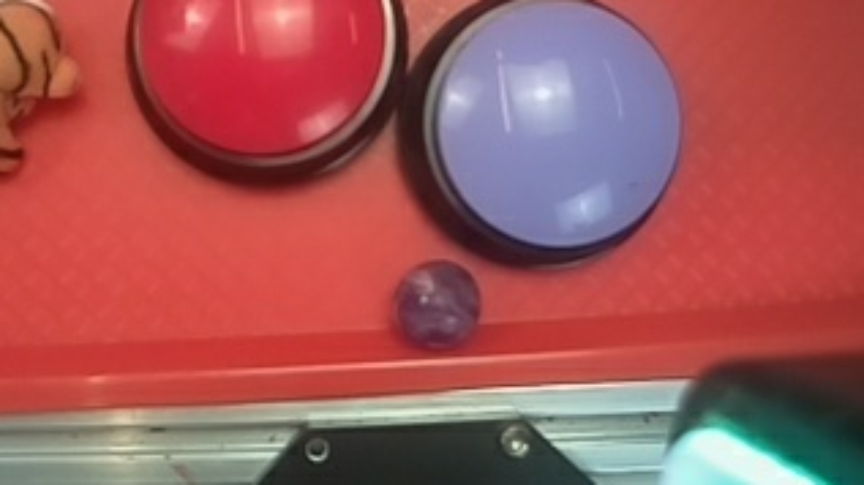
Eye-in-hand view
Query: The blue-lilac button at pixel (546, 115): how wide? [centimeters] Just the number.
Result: 7.8
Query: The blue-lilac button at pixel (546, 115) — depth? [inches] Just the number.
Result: 10.2
